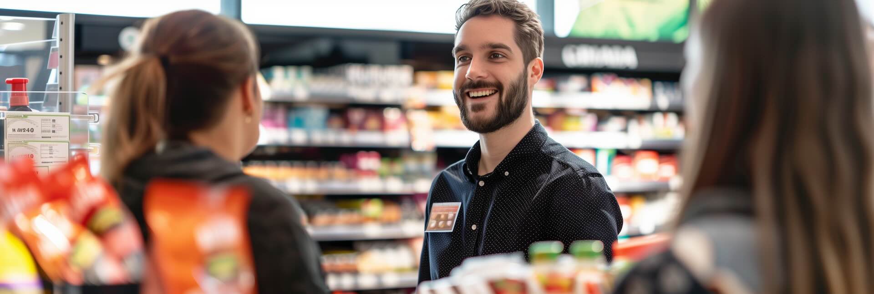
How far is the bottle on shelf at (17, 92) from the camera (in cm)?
221.1
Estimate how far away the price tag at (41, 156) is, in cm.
219.7
